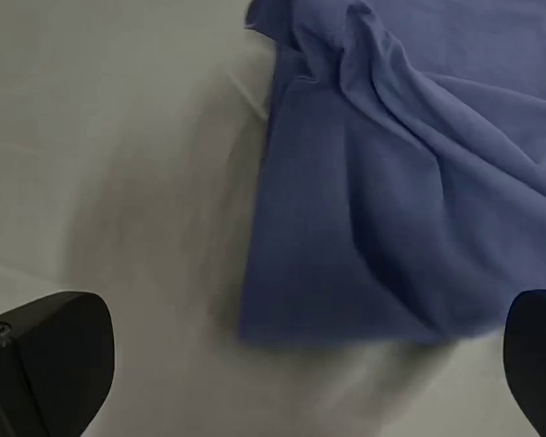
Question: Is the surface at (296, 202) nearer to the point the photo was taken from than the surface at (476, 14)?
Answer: Yes.

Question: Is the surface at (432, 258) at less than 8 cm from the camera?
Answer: No.

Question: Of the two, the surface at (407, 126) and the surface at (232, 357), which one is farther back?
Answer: surface at (407, 126)

